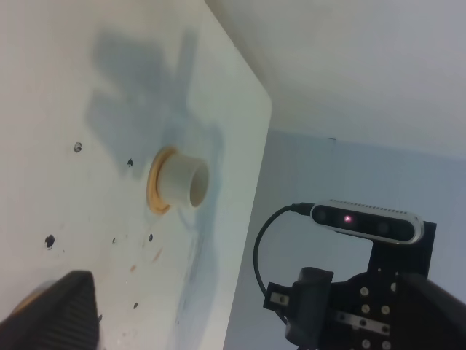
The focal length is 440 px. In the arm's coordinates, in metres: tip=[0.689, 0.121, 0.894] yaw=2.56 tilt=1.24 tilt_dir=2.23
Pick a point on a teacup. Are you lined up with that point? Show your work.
Teacup: at (183, 183)
Going straight down, the gripper lands: left of the image
Error right in the image ~ 0.220 m
Error up in the image ~ -0.188 m
Image right, in the arm's axes = (cos(yaw), sin(yaw)) = (cos(2.56), sin(2.56)) = (-0.836, 0.549)
Image up, in the arm's axes = (-sin(yaw), cos(yaw)) = (-0.549, -0.836)
Move = error right * image right + error up * image up = 0.220 * (-0.836, 0.549) + (-0.188) * (-0.549, -0.836) = (-0.081, 0.278) m
Target = tip + move = (0.689, 0.121) + (-0.081, 0.278) = (0.608, 0.399) m
Distance to move = sqrt((-0.081)**2 + 0.278**2) = 0.290 m
Lined up (within 0.02 m)? 0.290 >= 0.02, so no
